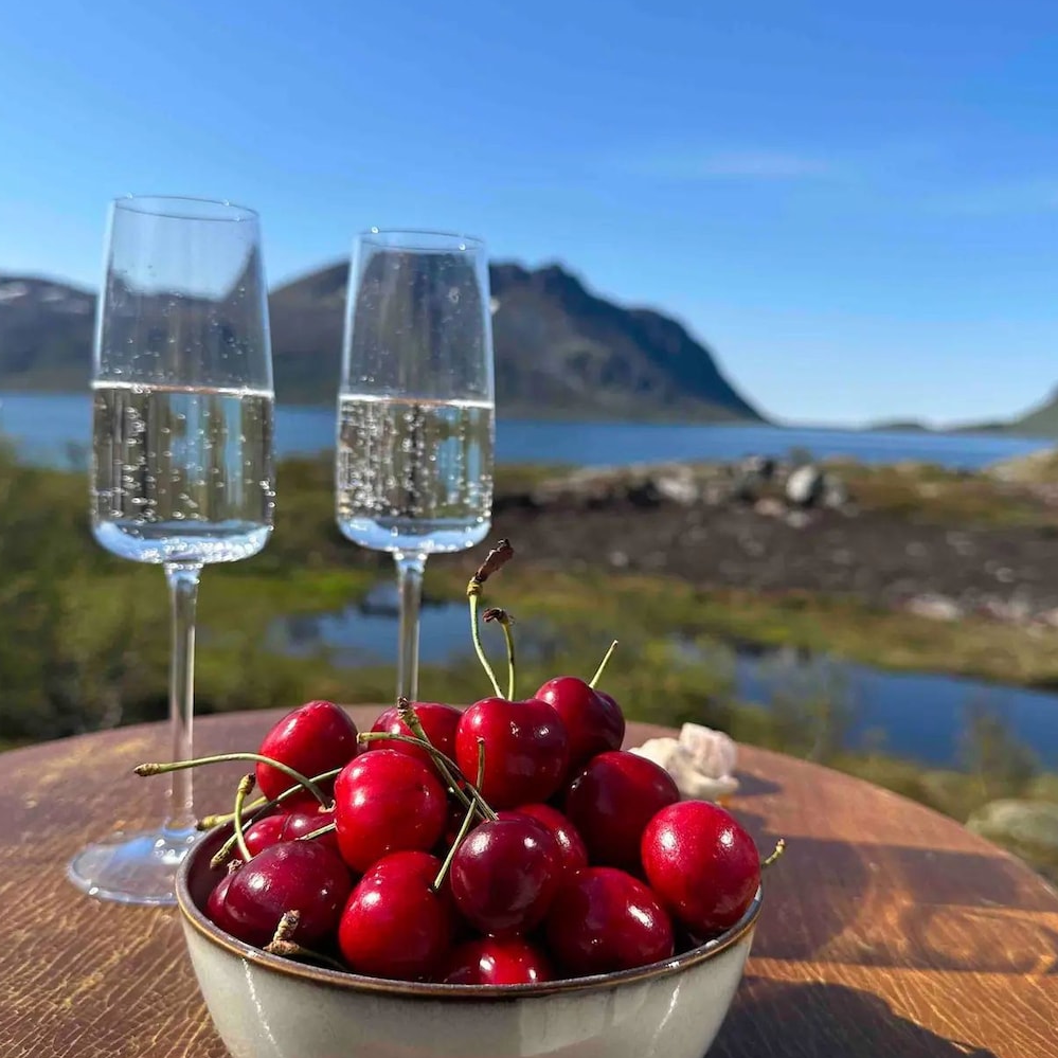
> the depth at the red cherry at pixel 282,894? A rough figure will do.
13 inches
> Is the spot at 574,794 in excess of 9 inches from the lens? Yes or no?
yes
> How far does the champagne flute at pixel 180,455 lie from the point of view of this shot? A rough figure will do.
21 inches
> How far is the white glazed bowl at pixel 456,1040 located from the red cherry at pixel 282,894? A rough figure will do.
2 inches
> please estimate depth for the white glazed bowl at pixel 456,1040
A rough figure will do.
12 inches
